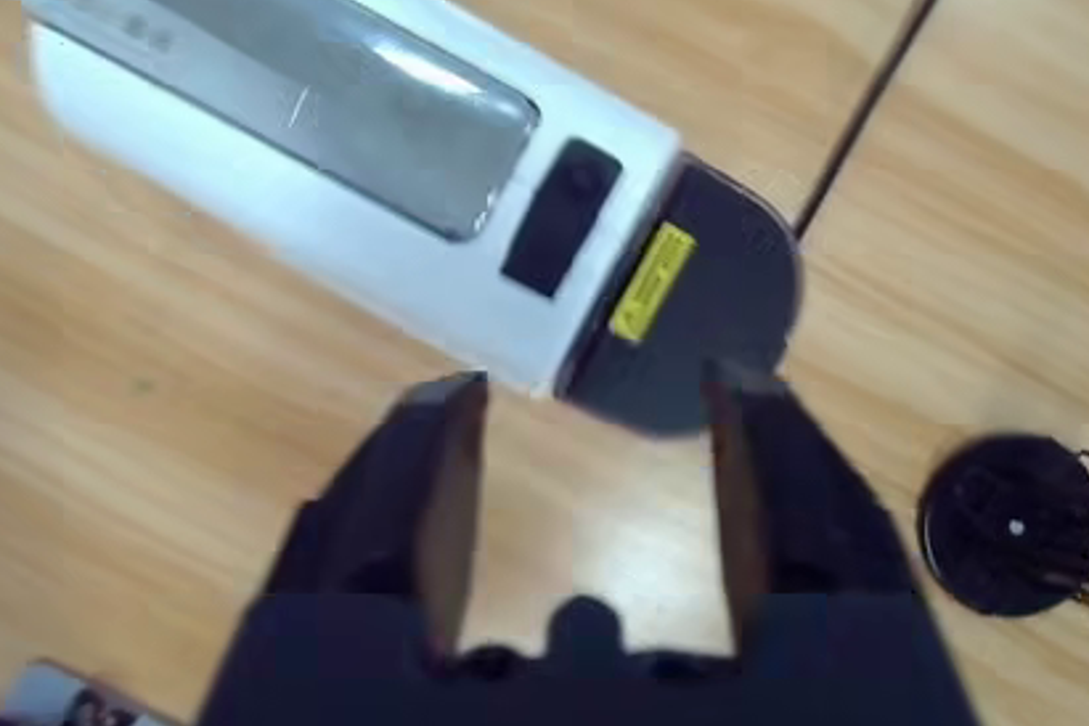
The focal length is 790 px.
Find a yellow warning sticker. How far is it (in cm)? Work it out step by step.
Pixel: (669, 250)
Opposite edges: (620, 337), (680, 231)
Span in the image = sqrt((680 - 620)**2 + (337 - 231)**2) = 122 px
Actual span ~ 4.5 cm
Distance from the camera = focal length * actual span / span in the image = 790 * 4.5 / 122 = 29.1 cm
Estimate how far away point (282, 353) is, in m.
0.453
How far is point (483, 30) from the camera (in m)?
0.253
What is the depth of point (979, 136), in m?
0.466
